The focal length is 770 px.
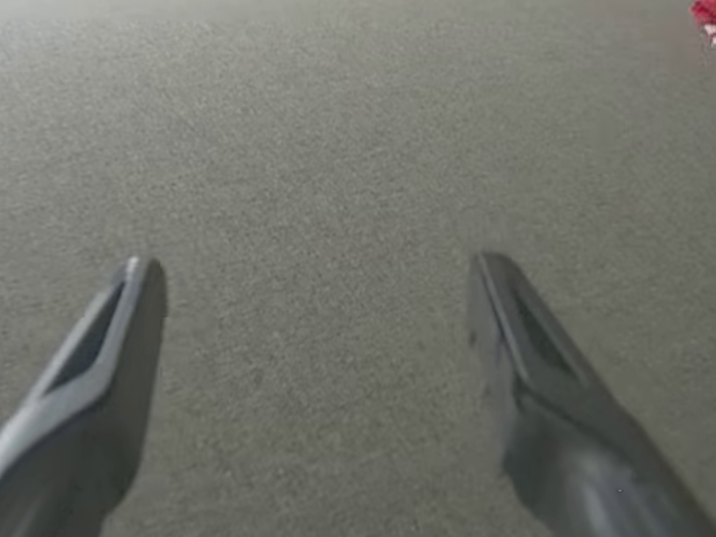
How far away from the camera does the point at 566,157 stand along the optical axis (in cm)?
26.7

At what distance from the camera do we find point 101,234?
203 millimetres

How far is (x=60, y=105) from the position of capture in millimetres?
245

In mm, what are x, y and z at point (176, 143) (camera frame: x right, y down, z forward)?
(-58, -40, 237)

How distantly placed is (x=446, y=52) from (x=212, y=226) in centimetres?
15.0

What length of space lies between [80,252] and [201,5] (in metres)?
0.17

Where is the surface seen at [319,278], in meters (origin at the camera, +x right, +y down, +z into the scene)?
(-0.010, 0.002, 0.205)

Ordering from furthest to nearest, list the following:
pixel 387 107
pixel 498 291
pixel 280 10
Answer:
1. pixel 280 10
2. pixel 387 107
3. pixel 498 291

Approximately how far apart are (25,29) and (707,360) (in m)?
0.27

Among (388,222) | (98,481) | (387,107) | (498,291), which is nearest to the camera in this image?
(98,481)

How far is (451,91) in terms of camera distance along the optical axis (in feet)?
0.94

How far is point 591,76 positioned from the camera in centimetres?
31.7

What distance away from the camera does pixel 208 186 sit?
0.22 meters

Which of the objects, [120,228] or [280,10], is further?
[280,10]

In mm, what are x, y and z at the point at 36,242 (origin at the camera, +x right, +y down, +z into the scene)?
(-85, -7, 198)

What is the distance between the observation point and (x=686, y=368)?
20.8 cm

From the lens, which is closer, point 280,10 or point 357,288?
point 357,288

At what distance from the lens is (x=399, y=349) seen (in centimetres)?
19.3

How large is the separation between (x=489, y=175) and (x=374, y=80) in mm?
65

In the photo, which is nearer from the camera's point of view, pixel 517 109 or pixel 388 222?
pixel 388 222

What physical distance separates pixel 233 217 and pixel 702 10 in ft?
0.92

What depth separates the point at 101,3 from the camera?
0.32 m

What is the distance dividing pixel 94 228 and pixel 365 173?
0.08 m
